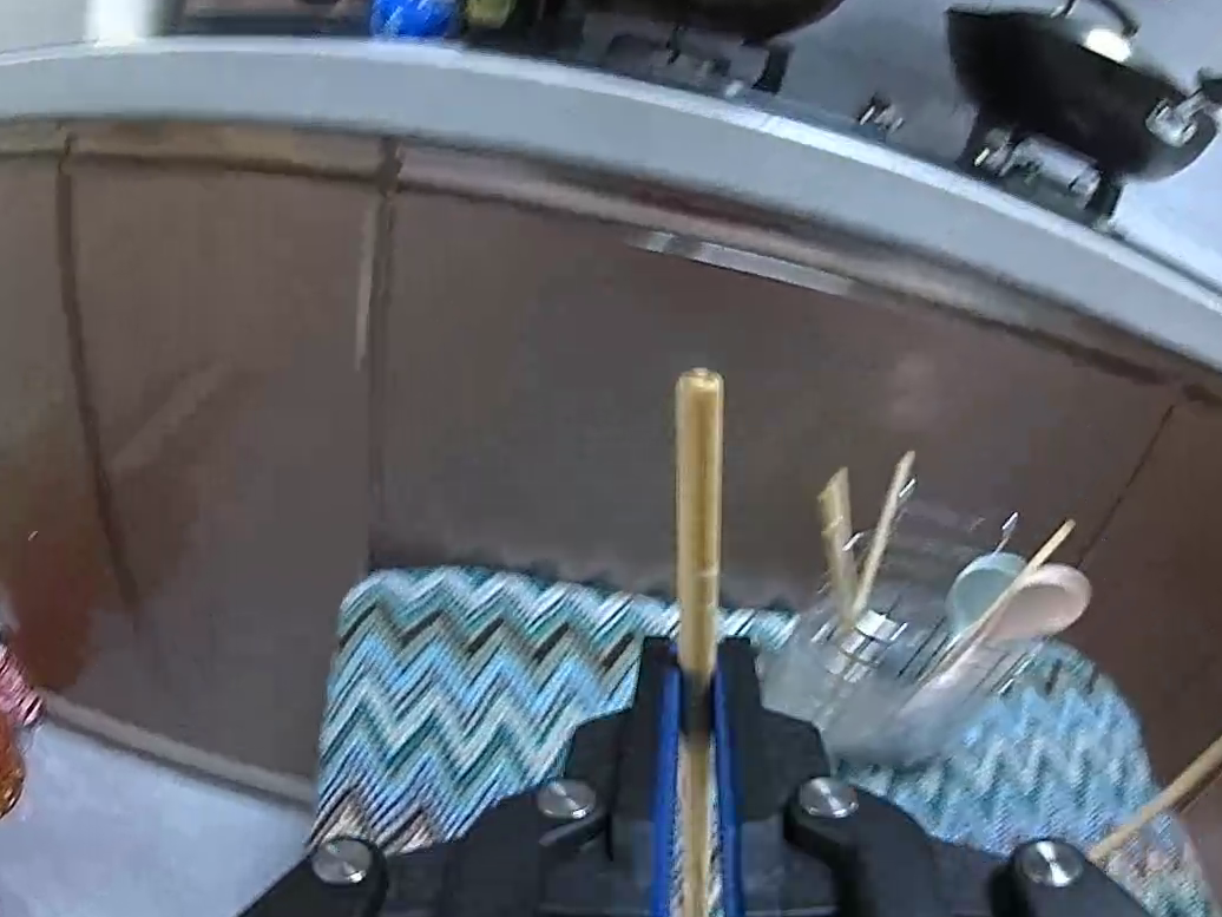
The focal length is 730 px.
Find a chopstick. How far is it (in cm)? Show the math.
Location: (868, 580)
Edge pixels: (854, 620), (909, 450)
Size in pixels = √((909 - 854)² + (620 - 450)²) = 179 px
Physical size ≈ 10.4 cm
Depth = focal length × physical size / size in pixels = 730 × 10.4 / 179 = 42.4 cm
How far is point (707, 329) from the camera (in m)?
0.42
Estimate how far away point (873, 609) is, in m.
0.42
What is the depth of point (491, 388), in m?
0.44
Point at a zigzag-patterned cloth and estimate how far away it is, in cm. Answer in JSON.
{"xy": [461, 686], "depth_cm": 41.8}
